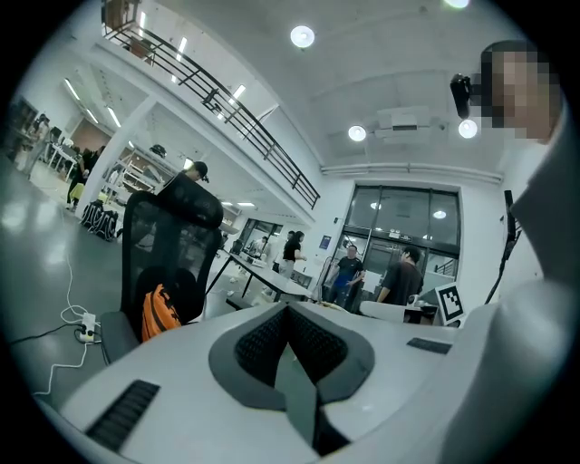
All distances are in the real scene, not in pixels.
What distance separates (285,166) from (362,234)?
317.3 cm

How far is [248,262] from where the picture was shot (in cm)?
180.2

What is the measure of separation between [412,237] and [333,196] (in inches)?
116.72

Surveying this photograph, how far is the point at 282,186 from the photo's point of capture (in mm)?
3574

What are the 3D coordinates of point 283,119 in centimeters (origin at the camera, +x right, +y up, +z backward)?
(-21.7, 348.8, -353.5)

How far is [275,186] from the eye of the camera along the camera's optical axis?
3491mm

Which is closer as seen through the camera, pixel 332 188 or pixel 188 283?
pixel 188 283

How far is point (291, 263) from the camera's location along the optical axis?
283.7 cm

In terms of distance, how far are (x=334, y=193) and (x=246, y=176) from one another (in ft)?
10.791

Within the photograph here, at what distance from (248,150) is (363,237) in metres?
3.969

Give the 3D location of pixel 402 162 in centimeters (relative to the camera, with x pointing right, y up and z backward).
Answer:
(382.8, 236.3, -360.2)

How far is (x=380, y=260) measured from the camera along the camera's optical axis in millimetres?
3447

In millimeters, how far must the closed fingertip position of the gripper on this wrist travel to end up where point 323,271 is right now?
4292

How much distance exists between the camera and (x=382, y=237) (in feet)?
11.829

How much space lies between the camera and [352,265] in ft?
9.942

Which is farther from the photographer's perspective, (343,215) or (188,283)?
(343,215)

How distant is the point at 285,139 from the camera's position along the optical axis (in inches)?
146.62

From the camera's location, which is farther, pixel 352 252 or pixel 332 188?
pixel 332 188

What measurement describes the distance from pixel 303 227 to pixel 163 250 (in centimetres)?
480.3

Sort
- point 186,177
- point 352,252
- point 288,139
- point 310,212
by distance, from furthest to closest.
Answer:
1. point 310,212
2. point 288,139
3. point 352,252
4. point 186,177

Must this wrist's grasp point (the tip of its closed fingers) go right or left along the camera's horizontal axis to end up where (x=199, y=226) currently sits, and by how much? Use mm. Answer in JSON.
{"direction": "left", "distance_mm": 488}

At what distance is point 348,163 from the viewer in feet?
15.696

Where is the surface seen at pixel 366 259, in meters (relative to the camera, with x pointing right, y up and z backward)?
(2.238, -0.815, -3.687)

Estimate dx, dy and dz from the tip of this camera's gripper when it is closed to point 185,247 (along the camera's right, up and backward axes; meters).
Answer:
(-0.522, -0.025, -0.466)

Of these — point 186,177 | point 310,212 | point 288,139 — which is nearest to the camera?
point 186,177

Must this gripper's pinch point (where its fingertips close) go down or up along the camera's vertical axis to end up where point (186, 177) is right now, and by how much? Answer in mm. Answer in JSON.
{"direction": "up", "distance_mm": 296}

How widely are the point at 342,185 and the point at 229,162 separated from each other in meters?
3.953
